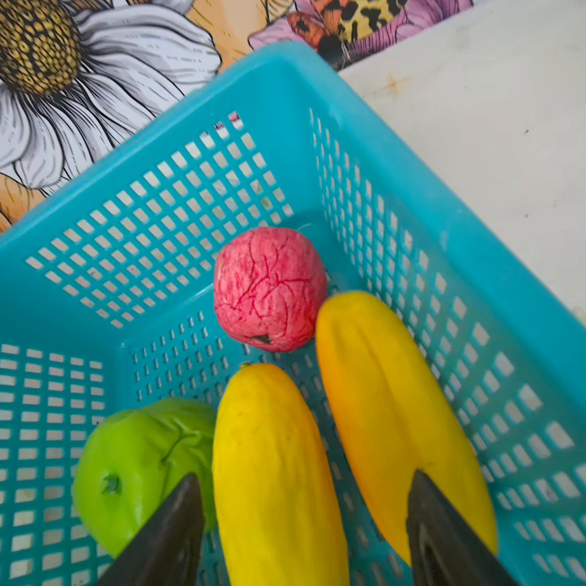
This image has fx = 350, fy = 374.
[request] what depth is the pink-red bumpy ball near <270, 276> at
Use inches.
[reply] 7.3 inches
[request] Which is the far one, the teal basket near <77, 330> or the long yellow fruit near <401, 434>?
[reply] the teal basket
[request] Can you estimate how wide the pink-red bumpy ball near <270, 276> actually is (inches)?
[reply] 2.5 inches
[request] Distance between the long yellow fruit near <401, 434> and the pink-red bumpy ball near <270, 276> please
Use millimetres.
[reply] 95 millimetres
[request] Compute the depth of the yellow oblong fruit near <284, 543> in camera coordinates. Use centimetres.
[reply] 13.2 centimetres
